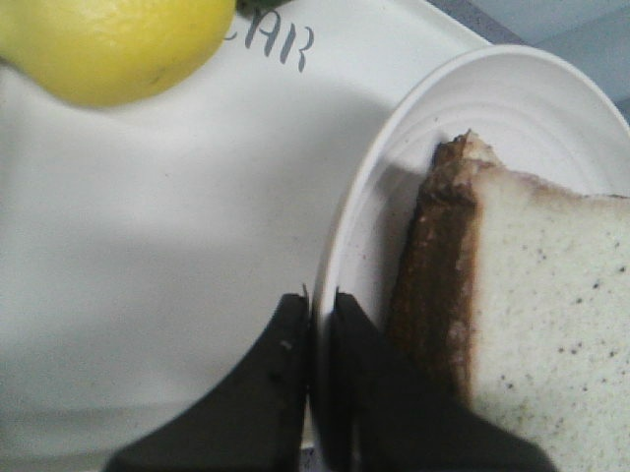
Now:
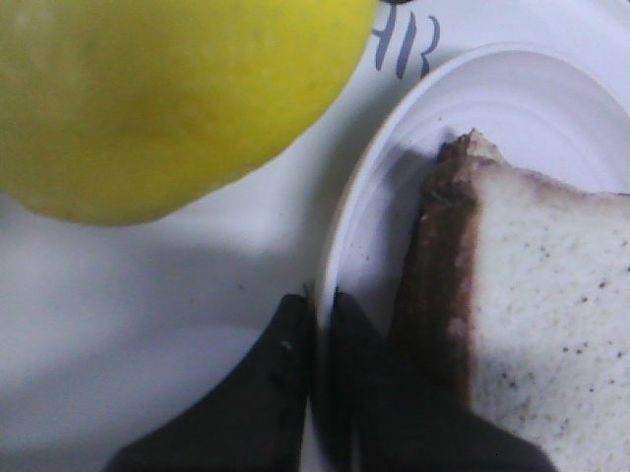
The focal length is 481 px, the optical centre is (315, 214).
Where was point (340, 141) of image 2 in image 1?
[236, 98]
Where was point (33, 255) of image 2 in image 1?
[35, 134]
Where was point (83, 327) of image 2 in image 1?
[63, 180]
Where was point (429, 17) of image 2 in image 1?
[305, 27]
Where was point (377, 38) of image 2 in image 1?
[265, 36]
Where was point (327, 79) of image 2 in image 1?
[201, 29]
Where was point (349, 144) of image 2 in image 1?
[244, 101]
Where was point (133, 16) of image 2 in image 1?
out of view
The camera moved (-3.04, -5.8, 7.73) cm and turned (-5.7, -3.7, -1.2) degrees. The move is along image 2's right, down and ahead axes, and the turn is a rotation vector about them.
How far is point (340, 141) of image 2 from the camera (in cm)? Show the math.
In image 1: (236, 98)
Lens distortion: small
Without the rotation = (236, 98) rotated by (5.7, 3.7, 1.2) degrees = (269, 46)
Disparity in y = 46 - 141 = -95 px
Pixels from centre = 46 - 214 = -168 px
Depth = (focal length * move down - pixels from centre * move ahead) / disparity = (481 * (-5.8) - (-168) * 7.73) / (-95) = (-2789.8 - (-1298.64)) / (-95) = -1491.16 / (-95) = 15.7 cm
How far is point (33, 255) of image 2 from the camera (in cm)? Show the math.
In image 1: (35, 134)
Lens distortion: small
Without the rotation = (35, 134) rotated by (5.7, 3.7, 1.2) degrees = (72, 82)
Disparity in y = 82 - 255 = -173 px
Pixels from centre = 82 - 214 = -132 px
Depth = (focal length * move down - pixels from centre * move ahead) / disparity = (481 * (-5.8) - (-132) * 7.73) / (-173) = (-2789.8 - (-1020.36)) / (-173) = -1769.44 / (-173) = 10.2 cm
